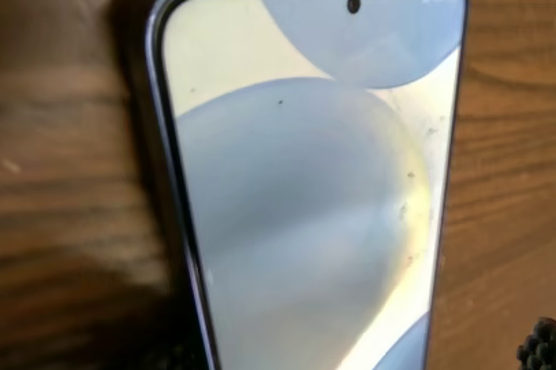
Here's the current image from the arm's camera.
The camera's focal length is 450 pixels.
Estimate the distance between the fingertips and the phone seen at [294, 67]. Answer in millimeters. Reply in plain English.

About 58 mm from the phone seen at [294, 67].

